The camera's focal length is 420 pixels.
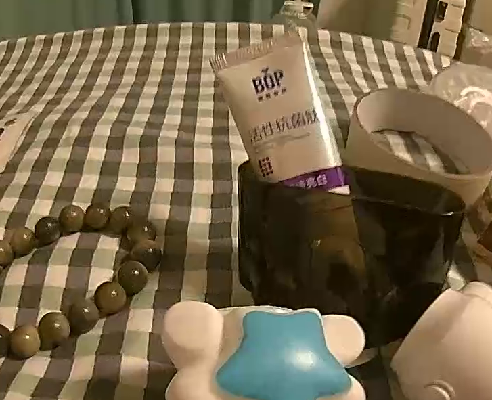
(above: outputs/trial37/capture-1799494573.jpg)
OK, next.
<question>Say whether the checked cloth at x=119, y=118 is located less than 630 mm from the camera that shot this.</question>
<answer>Yes</answer>
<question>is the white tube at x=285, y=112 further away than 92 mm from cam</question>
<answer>Yes</answer>
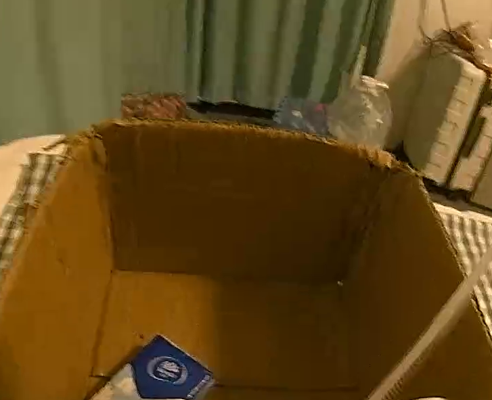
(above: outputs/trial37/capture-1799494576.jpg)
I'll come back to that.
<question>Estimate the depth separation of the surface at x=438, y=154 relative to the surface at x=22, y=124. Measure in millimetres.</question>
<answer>955</answer>
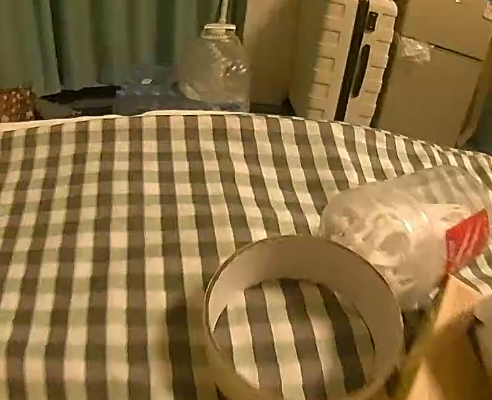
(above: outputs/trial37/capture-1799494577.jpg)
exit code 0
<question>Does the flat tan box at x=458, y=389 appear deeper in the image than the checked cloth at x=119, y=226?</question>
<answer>No</answer>
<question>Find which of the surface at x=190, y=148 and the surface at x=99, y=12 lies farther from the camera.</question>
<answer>surface at x=99, y=12</answer>
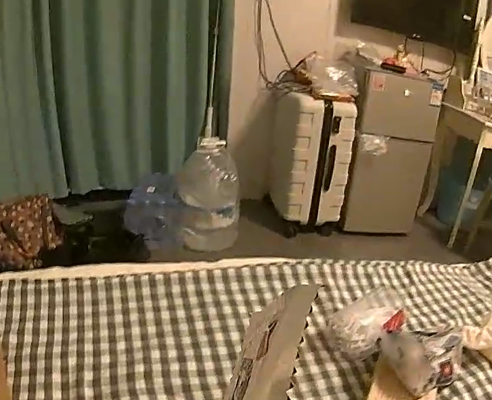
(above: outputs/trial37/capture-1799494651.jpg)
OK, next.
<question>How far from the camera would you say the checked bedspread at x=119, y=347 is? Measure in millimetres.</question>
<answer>418</answer>
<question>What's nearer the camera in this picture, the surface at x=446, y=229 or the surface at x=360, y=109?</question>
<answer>surface at x=360, y=109</answer>
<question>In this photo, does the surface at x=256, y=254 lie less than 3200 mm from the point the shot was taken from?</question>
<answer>Yes</answer>
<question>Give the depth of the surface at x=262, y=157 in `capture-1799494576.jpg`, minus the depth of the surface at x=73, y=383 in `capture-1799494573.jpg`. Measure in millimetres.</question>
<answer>150</answer>
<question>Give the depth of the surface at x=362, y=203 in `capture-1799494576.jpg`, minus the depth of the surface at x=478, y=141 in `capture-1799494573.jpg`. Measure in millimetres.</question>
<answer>82</answer>
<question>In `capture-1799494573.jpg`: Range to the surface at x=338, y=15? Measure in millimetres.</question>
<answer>1753</answer>
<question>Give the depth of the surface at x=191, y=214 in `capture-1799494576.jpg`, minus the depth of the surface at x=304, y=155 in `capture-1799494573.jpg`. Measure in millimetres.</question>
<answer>156</answer>
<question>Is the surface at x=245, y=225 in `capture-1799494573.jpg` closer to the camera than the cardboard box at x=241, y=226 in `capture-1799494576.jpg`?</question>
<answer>Yes</answer>
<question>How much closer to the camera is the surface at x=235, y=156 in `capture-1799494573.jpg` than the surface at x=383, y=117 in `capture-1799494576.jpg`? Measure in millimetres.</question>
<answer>1272</answer>
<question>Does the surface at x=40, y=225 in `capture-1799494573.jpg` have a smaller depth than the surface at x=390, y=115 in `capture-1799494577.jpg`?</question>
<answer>Yes</answer>
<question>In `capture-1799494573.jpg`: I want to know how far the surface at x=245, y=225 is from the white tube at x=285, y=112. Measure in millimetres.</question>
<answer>45</answer>
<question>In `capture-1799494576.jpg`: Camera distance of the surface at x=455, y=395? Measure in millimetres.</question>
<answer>178</answer>
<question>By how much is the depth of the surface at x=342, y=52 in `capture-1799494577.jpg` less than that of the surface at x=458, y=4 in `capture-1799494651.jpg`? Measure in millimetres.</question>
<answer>430</answer>
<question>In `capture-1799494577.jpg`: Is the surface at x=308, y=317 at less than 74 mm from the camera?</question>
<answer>No</answer>
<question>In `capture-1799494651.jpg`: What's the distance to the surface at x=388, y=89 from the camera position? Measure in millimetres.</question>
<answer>1685</answer>
